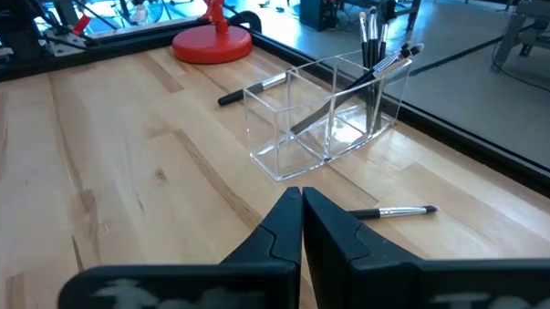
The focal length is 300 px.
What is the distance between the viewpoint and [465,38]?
3.07 meters

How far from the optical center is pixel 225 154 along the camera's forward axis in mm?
324

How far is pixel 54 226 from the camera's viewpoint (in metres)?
0.25

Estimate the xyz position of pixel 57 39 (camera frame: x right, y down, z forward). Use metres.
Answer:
(-0.391, -0.206, 0.528)

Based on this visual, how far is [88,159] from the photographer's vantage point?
1.050ft

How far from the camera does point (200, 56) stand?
509 millimetres

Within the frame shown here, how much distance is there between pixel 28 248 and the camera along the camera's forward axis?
23.5 centimetres

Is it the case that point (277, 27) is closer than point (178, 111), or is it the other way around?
point (178, 111)

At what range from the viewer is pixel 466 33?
3.20 meters

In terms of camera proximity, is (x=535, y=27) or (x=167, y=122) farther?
(x=535, y=27)

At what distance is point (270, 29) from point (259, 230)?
3.60 m

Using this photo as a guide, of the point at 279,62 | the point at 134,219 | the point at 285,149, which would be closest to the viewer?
the point at 134,219

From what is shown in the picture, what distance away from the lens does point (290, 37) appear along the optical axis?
314.6 centimetres

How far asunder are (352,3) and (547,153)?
2456 millimetres

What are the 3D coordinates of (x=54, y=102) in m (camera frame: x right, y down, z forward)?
(-0.313, -0.074, 0.418)

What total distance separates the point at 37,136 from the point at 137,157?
0.14m

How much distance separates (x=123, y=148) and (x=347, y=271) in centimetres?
33.2

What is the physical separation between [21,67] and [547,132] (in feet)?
7.96

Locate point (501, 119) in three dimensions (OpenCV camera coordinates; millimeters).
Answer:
(1460, -223, 1885)

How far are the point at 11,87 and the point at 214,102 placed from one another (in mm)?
327

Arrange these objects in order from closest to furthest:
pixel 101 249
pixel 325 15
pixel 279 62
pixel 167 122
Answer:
pixel 101 249 → pixel 167 122 → pixel 279 62 → pixel 325 15

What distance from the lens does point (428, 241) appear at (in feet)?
0.78

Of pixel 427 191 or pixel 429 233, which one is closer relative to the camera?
pixel 429 233
